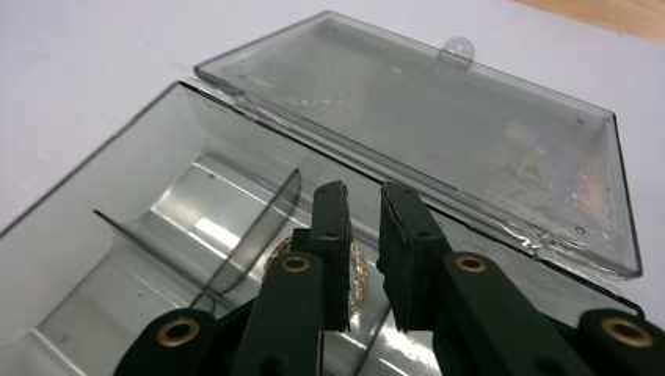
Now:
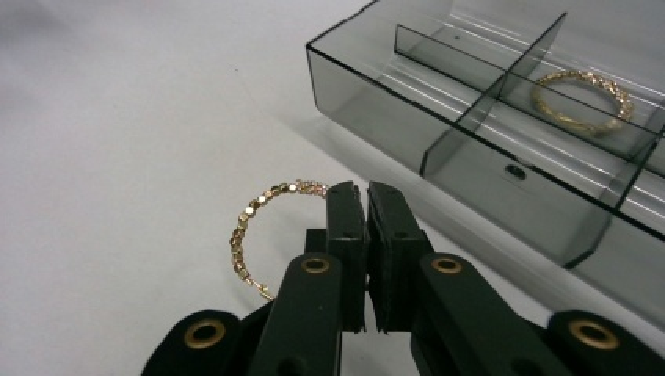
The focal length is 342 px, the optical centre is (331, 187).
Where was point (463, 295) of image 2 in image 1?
on the gripper
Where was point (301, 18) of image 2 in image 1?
[33, 155]
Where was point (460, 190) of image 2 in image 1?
out of view
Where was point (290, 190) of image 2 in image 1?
out of view
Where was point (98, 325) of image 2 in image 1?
out of view
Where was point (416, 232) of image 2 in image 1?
on the gripper
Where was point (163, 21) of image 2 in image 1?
out of view
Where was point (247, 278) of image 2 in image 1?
out of view
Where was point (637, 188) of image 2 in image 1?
out of view
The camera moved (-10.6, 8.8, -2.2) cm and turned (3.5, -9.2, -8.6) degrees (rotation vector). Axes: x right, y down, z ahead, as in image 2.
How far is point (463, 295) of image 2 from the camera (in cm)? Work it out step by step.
In image 1: it moves with the camera, so can't triangulate
Depth by eye ≈ 6.0 cm
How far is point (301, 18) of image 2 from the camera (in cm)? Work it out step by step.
In image 1: (33, 155)
Lens distortion: small
Corrected for the turn = (33, 155) rotated by (-3.5, 9.2, 8.6) degrees = (125, 143)
Disparity in x = 125 − 301 = -176 px
Pixels from centre = 125 − 331 = -206 px
Depth = (focal length × move right − pixels from centre × move ahead) ÷ disparity = (342 × (-10.6) − (-206) × (-2.2)) ÷ (-176) = (-3625.2 − 453.2) ÷ (-176) = -4078.4 ÷ (-176) = 23.2 cm
